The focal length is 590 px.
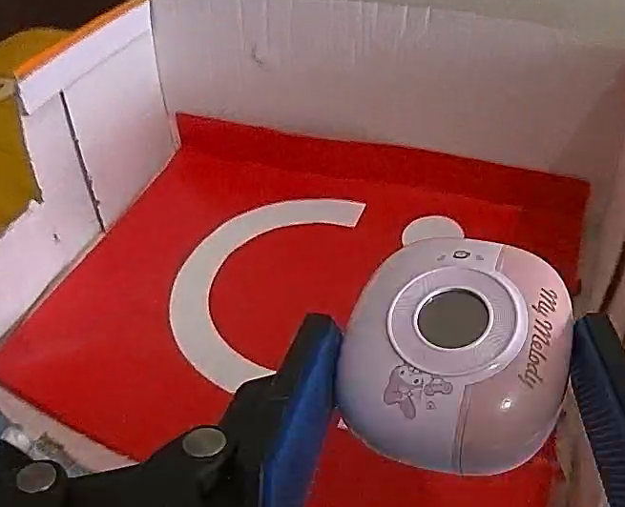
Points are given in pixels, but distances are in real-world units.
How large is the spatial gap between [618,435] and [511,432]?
2.3 centimetres

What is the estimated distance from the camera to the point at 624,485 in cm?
7.4

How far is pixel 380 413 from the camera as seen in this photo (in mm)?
106

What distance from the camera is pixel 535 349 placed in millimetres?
102

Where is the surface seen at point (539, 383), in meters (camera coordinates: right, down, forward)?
(0.040, 0.024, 0.100)

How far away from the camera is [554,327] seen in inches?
4.10

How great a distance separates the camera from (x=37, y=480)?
7.9cm

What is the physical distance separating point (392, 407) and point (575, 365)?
36 millimetres

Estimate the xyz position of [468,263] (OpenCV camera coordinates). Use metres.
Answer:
(0.030, 0.002, 0.112)

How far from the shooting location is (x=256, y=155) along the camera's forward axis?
1.215 ft

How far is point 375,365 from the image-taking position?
108mm

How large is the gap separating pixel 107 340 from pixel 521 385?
0.738 feet

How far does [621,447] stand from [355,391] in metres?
0.049

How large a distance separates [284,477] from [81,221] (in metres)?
0.280

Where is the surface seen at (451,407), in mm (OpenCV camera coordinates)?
(24, 28, 101)

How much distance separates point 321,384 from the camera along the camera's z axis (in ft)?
0.344

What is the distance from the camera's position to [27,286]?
295mm

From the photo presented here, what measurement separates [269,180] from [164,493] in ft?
0.965
